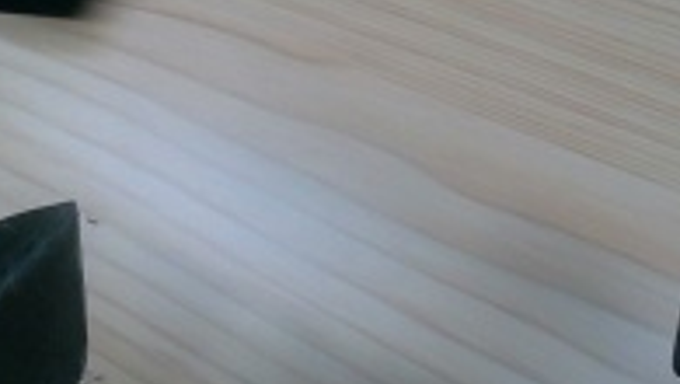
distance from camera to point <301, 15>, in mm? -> 176 mm
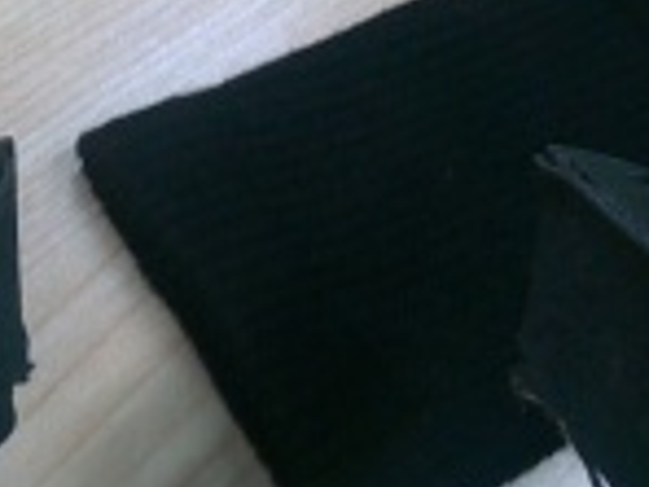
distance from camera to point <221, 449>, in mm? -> 134 mm
